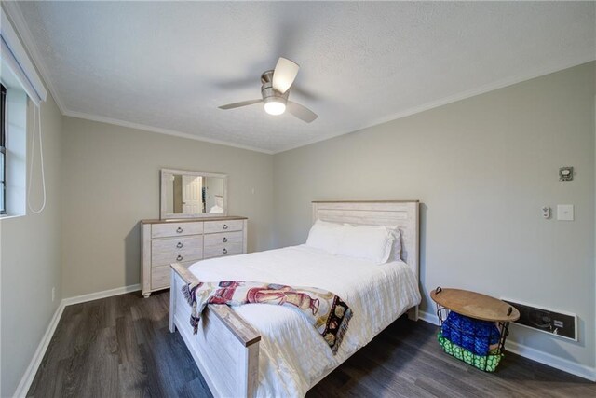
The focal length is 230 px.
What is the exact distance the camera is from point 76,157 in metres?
2.85

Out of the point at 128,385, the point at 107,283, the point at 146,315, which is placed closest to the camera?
the point at 128,385

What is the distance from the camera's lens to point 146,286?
2.98 m

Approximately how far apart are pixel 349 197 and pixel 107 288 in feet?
11.3

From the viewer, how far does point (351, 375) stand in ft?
5.72

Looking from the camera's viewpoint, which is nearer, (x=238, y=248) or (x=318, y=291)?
(x=318, y=291)

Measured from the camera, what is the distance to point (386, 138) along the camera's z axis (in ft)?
9.62

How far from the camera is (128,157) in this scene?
320 cm

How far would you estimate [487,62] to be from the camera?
1.79 m

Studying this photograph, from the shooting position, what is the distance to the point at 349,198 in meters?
3.38

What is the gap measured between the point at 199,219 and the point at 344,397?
2865 millimetres

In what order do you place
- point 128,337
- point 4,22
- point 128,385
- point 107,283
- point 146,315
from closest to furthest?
1. point 4,22
2. point 128,385
3. point 128,337
4. point 146,315
5. point 107,283

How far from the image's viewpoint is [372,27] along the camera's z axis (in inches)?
56.1

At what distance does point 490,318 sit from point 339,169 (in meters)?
2.38

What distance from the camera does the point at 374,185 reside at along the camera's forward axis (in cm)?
307

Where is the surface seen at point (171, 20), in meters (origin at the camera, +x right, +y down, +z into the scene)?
(-0.74, -1.05, 1.37)

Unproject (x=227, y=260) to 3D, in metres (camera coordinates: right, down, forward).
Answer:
(-0.71, 0.62, 2.37)

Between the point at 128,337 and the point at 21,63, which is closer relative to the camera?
the point at 21,63

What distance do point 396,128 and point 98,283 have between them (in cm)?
422

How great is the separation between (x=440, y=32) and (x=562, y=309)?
2249mm

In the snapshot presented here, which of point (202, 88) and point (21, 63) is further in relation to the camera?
point (202, 88)

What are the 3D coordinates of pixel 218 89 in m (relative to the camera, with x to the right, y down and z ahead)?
(-0.74, -1.02, 2.19)

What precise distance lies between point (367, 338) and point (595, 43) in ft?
8.43
